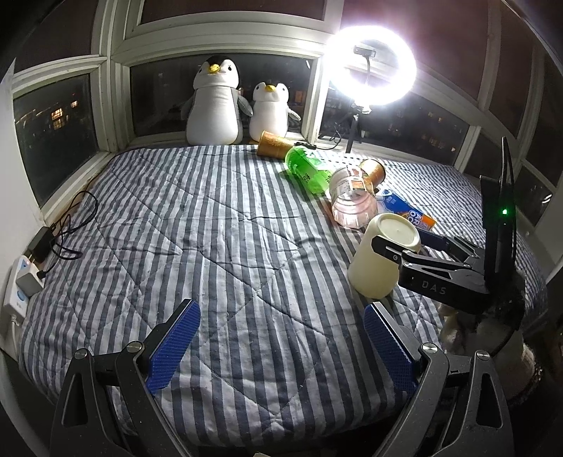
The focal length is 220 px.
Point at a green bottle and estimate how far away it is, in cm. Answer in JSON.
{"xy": [302, 161], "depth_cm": 44.1}
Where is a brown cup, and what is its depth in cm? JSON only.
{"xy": [274, 146], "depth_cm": 51.2}
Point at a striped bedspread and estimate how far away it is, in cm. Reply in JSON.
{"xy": [217, 227], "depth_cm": 33.2}
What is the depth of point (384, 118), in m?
0.714
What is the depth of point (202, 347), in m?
0.199
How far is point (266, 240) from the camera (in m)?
0.325
